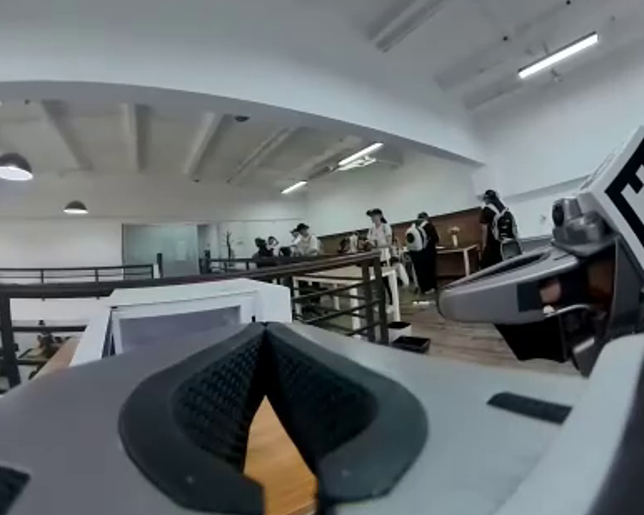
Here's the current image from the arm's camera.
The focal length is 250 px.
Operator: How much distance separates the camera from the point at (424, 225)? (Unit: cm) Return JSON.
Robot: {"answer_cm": 503.5}
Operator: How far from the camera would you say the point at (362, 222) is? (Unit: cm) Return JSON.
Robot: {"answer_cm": 569.3}
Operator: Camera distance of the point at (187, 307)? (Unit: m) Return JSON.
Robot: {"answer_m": 0.510}
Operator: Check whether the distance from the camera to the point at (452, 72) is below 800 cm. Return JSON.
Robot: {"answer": true}
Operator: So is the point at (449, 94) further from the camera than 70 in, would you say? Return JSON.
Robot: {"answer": true}
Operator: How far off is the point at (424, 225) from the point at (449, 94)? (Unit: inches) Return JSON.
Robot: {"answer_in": 97.5}
